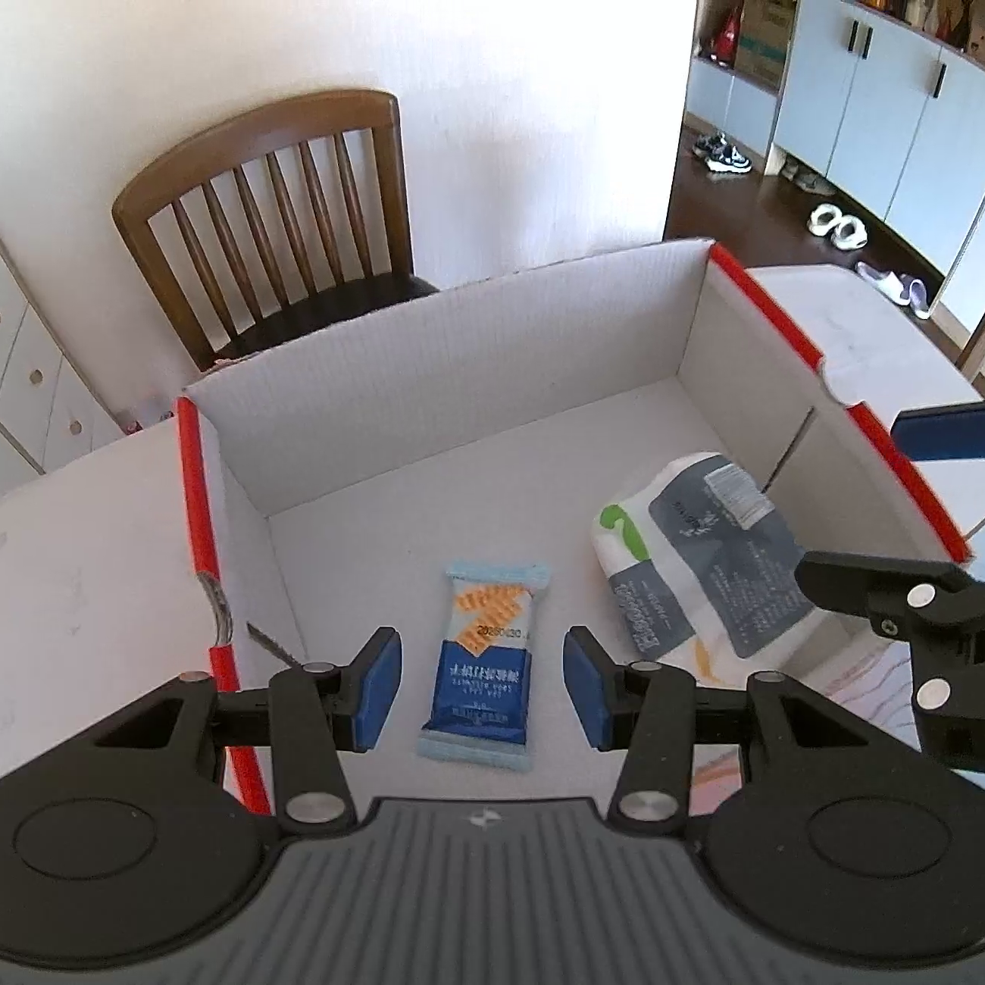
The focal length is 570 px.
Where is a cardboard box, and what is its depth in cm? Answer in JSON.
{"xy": [764, 70], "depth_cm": 165.0}
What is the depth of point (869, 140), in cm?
138.9
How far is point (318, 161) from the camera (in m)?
0.748
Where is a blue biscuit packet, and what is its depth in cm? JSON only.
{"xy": [482, 682], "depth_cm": 24.2}
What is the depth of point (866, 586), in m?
0.110
